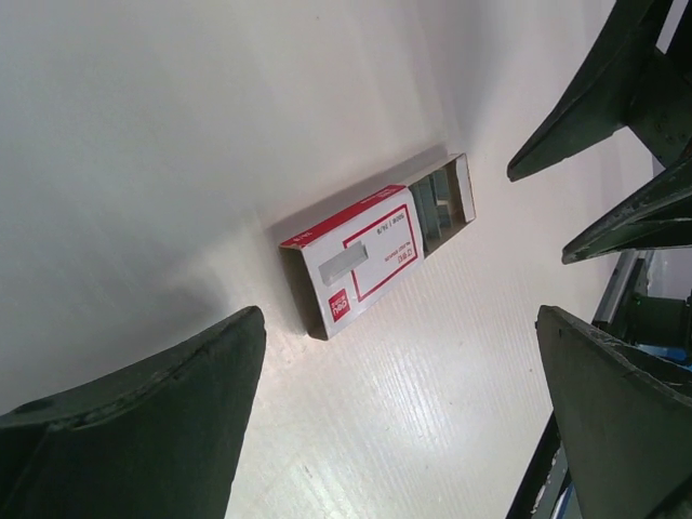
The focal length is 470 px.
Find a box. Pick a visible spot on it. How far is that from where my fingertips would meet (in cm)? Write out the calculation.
Where the fingertips would meet: at (400, 318), depth ≈ 14.9 cm
Box: at (363, 249), depth ≈ 19.0 cm
Forward = object depth − fingertip depth = 19.0 − 14.9 = 4.1 cm
Right of the fingertips ≈ -1.5 cm
Down from the fingertips ≈ -2.3 cm
Total distance = √(forward² + right² + down²) = √(4.1² + (-1.5)² + (-2.3)²) = 4.9 cm
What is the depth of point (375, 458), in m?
0.22
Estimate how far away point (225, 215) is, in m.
0.15
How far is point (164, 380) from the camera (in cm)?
8.8
